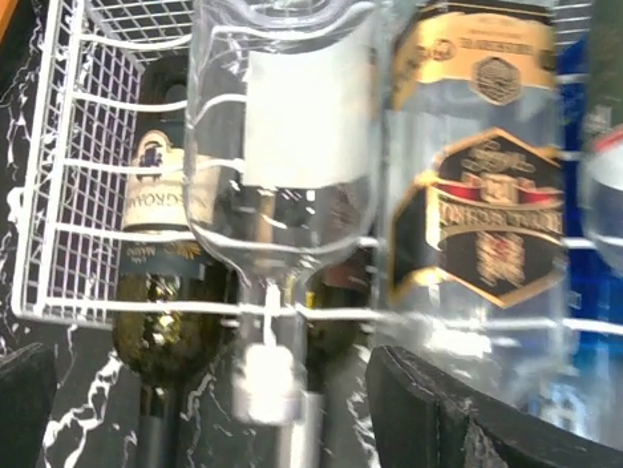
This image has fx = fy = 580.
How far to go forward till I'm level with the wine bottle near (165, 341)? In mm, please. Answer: 125
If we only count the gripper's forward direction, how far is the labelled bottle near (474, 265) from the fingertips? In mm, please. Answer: 65
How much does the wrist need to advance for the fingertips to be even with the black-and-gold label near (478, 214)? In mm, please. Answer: 82
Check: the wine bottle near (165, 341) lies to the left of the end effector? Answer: Yes
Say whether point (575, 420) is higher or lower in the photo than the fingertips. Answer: Lower
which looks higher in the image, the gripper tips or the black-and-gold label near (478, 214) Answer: The black-and-gold label near (478, 214)
